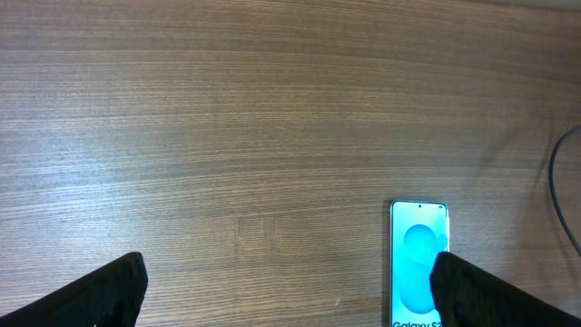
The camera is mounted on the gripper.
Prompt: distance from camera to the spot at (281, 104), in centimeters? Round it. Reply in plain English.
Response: The spot at (281, 104) has a depth from the camera of 34 cm.

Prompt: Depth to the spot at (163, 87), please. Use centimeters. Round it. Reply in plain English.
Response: The camera is separated from the spot at (163, 87) by 32 cm.

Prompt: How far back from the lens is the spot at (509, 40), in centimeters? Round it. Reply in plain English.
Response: Relative to the camera, the spot at (509, 40) sits at a depth of 41 cm.

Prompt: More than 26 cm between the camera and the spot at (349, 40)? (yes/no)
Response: yes

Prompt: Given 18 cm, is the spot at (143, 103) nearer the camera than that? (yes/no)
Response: no

